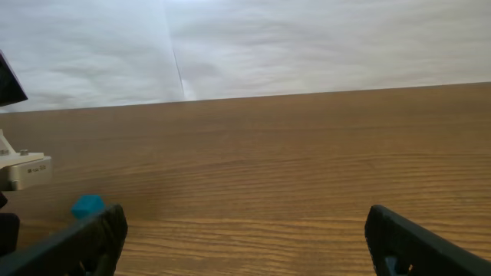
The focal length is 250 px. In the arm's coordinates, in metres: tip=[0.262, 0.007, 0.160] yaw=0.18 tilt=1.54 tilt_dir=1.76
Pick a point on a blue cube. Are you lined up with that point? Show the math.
Blue cube: pixel (88, 205)
Going straight down, the gripper lands: below the image
Gap right in the image ≈ -0.227 m
Gap up in the image ≈ 0.168 m
Image right, in the arm's axes = (cos(yaw), sin(yaw)) = (cos(0.18), sin(0.18)) = (0.984, 0.179)
Image up, in the arm's axes = (-sin(yaw), cos(yaw)) = (-0.179, 0.984)
Move = gap right × image right + gap up × image up = -0.227 × (0.984, 0.179) + 0.168 × (-0.179, 0.984) = (-0.253, 0.125) m
New position = tip + move = (0.262, 0.007) + (-0.253, 0.125) = (0.009, 0.132) m
Length of the move = √((-0.253)² + 0.125²) = 0.282 m
Lined up (within 0.02 m)? 0.282 ≥ 0.02, so no
